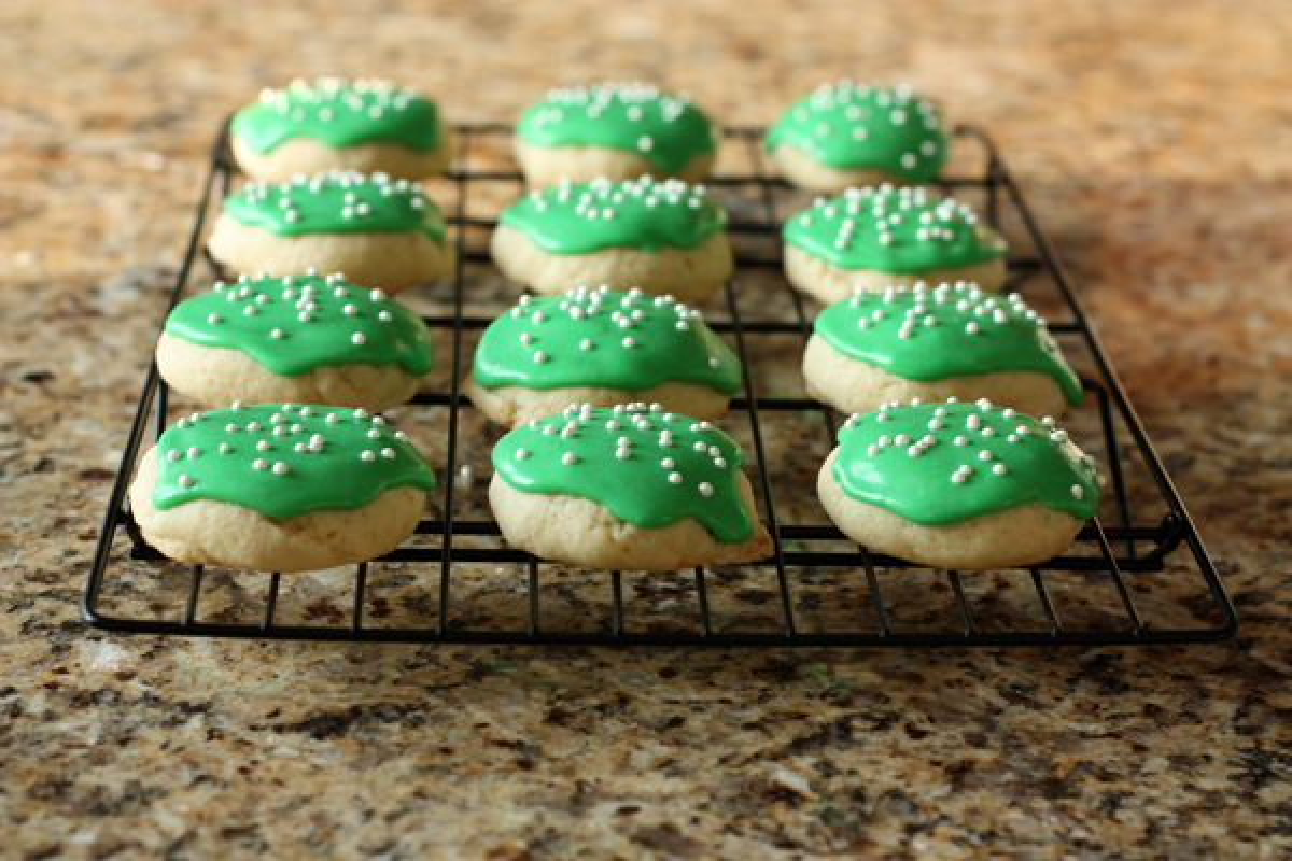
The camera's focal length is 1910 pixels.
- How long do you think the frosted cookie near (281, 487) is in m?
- 0.068 m
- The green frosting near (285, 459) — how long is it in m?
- 0.060 m
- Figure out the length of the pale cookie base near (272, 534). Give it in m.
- 0.060 m
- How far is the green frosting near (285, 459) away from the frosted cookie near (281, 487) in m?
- 0.009 m
